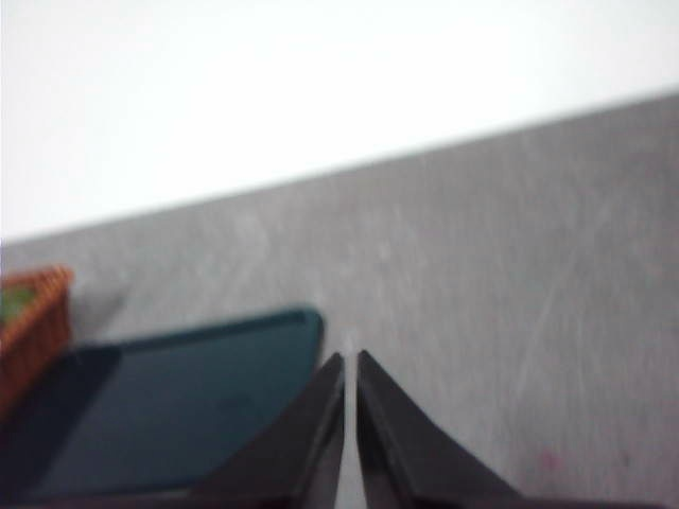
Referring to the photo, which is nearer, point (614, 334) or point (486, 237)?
point (614, 334)

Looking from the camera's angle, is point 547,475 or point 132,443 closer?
point 547,475

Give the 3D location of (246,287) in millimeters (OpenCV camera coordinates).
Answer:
(-105, 36, 494)

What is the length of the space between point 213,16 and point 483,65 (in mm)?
366

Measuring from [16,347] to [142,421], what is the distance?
152 millimetres

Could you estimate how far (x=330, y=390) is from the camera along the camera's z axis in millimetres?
99

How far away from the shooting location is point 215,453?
0.312m

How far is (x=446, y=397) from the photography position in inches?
12.12

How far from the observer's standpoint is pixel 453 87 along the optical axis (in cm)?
66.4

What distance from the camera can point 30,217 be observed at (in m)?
0.817

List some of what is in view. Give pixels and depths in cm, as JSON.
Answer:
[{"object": "dark plate", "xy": [181, 407], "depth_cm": 35.9}]

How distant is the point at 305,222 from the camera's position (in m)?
0.603

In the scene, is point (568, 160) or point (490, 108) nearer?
point (568, 160)

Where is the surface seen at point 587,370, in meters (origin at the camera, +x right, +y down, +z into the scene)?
(0.148, 0.073, 0.298)

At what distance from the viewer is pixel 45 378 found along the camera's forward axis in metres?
0.441

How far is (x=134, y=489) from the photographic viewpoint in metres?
0.302

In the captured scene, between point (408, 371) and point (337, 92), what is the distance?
46.6 cm

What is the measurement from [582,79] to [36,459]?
28.77 inches
